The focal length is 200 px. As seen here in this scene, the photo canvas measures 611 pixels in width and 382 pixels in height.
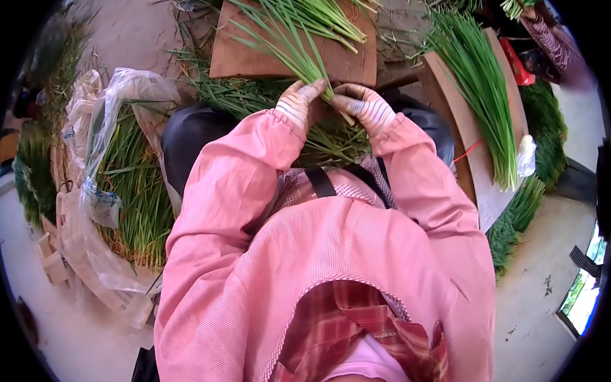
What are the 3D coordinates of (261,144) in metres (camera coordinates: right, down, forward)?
(-0.062, -0.065, 0.274)

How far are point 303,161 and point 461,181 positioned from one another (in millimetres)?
490

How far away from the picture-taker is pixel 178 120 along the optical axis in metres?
0.262

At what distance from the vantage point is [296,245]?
21.1 cm

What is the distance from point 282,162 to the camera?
28.3 cm

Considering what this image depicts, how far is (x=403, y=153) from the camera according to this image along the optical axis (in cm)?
27.2

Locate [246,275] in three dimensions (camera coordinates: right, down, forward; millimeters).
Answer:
(-48, 68, 148)

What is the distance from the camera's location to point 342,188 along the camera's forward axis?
0.330 metres

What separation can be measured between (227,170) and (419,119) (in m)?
0.371

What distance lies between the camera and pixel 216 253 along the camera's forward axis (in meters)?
0.213

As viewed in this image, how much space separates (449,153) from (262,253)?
39.8 centimetres

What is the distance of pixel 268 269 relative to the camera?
0.179 meters

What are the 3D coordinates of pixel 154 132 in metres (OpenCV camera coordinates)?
(-0.386, -0.150, 0.392)

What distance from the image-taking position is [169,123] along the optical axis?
27.0 centimetres

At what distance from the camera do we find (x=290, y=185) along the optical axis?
1.347 feet
